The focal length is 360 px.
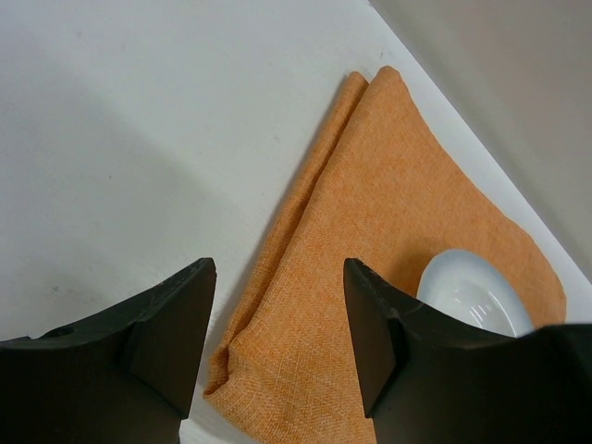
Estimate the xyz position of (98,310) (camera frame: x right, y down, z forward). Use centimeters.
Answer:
(-10.8, 4.5, 19.4)

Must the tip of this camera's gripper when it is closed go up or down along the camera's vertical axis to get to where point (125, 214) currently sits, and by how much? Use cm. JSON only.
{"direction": "up", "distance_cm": 2.4}

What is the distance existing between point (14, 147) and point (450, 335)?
0.230 metres

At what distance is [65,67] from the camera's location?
0.220m

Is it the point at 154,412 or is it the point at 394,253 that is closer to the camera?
the point at 154,412

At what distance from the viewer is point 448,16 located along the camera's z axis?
18.48 inches

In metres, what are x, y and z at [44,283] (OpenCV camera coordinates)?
(-0.130, 0.029, 0.184)

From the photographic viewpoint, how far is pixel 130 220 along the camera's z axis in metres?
0.217

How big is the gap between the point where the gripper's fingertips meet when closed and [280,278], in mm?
91

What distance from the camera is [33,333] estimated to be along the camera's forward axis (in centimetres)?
17.6

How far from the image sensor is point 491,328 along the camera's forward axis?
369 millimetres

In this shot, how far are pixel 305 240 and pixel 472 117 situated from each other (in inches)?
16.79

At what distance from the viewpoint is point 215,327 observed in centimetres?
22.8

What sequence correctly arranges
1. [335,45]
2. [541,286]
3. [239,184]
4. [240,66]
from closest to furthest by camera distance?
[239,184] → [240,66] → [335,45] → [541,286]

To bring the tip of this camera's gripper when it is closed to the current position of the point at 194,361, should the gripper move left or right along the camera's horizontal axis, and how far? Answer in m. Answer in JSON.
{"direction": "left", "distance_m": 0.029}

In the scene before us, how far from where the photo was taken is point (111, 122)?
0.227 m

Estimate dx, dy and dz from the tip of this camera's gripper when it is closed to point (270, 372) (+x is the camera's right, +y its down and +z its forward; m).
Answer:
(-0.011, 0.073, 0.072)

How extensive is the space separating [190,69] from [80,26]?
0.073 m

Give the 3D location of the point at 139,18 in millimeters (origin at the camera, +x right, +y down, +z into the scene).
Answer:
(-116, -152, 261)

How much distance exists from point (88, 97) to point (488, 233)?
0.444m

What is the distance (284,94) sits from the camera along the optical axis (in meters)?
0.325

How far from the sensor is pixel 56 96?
0.699ft

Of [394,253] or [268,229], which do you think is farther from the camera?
[394,253]

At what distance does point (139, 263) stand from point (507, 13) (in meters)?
0.506

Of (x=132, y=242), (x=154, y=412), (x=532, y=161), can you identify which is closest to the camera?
(x=154, y=412)

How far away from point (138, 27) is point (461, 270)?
340 millimetres
